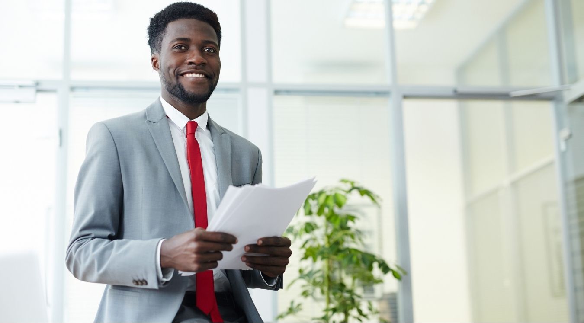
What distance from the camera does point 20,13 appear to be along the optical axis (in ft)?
12.9

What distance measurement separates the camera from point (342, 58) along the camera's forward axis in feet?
13.9

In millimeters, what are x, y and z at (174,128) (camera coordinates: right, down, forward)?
(-320, -89, 1657)

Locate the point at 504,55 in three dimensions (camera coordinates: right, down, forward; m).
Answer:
(1.57, -0.78, 4.53)

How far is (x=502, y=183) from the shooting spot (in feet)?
18.2

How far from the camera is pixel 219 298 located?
154 centimetres

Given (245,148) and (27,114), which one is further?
(27,114)

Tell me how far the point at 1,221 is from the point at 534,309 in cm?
388

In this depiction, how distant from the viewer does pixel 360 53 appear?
4254mm

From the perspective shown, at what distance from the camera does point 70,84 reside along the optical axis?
3.79 metres

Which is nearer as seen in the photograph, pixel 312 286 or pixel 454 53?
pixel 312 286

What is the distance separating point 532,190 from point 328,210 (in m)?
2.03

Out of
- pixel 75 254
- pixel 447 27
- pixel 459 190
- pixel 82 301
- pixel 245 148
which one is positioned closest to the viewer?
pixel 75 254

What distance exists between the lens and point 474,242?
588 cm

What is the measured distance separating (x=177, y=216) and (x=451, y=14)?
11.5 ft

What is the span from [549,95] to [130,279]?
3.71 meters

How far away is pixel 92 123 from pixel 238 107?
36.1 inches

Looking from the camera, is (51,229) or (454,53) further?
(454,53)

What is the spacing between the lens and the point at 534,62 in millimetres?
4422

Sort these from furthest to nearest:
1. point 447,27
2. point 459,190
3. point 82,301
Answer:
point 459,190
point 447,27
point 82,301

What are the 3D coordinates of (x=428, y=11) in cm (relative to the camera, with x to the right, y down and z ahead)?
(98, -107, 437)

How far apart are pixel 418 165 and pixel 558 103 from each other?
161 centimetres

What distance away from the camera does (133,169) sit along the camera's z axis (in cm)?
149
